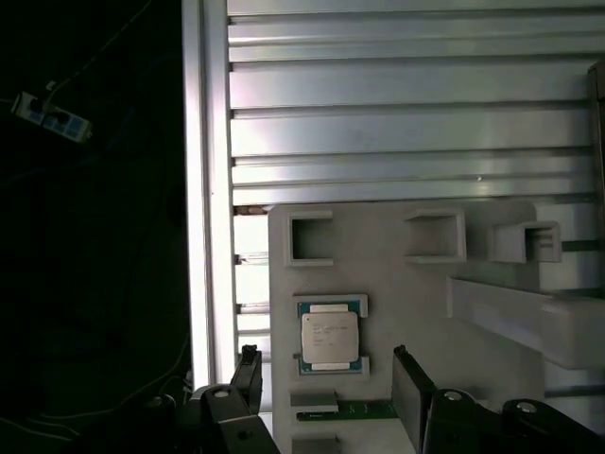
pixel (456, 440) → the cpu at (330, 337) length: 19.6 centimeters
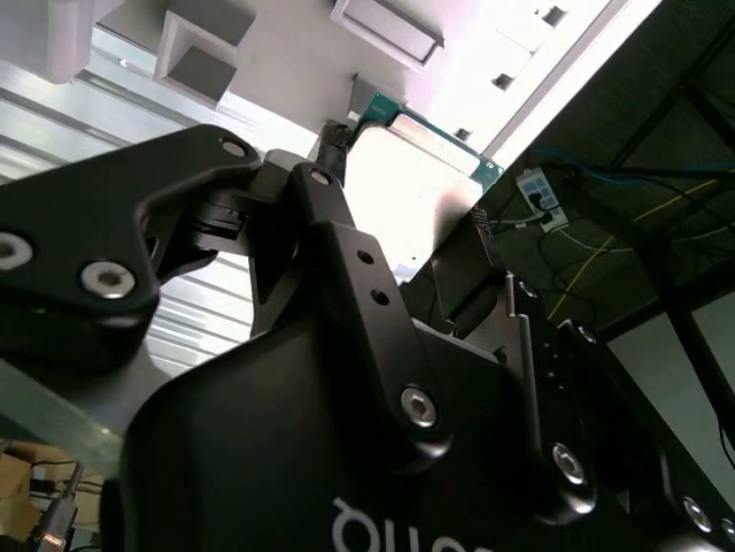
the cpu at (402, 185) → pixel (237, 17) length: 15.6 centimeters
